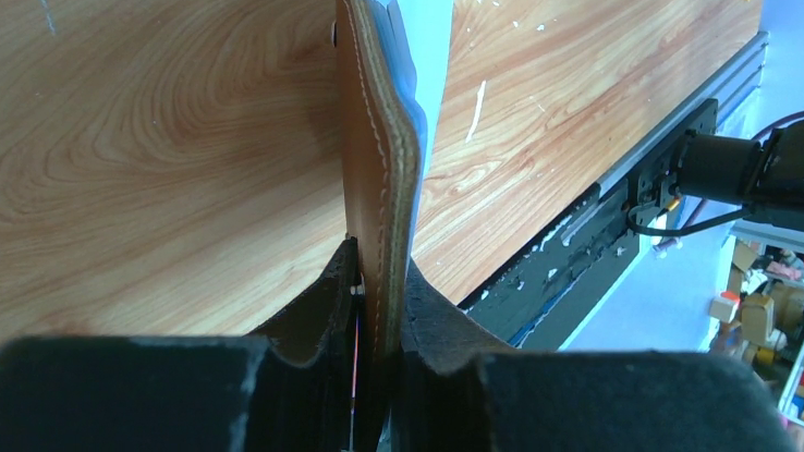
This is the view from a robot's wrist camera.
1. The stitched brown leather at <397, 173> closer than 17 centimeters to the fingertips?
yes
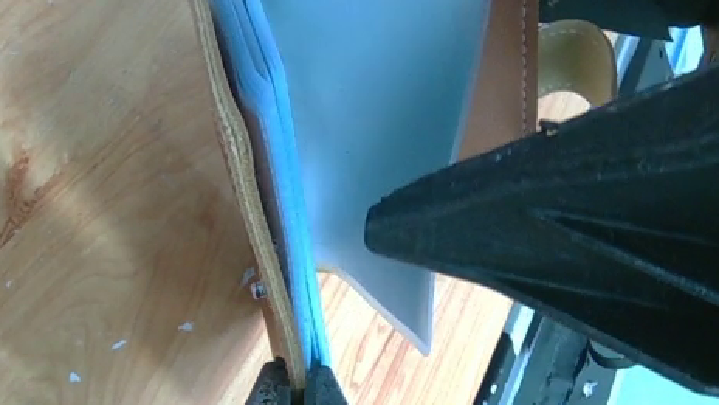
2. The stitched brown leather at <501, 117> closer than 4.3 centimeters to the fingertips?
no
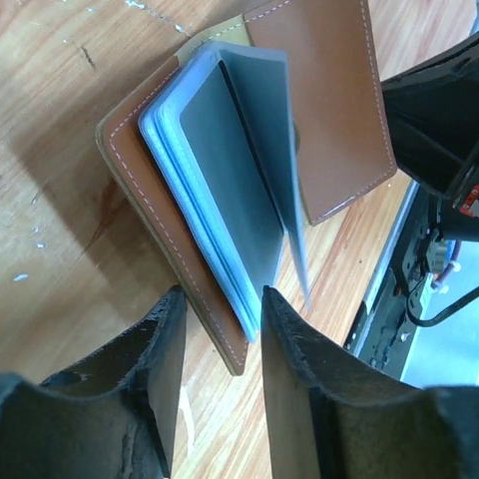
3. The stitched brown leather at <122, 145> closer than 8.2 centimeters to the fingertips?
yes
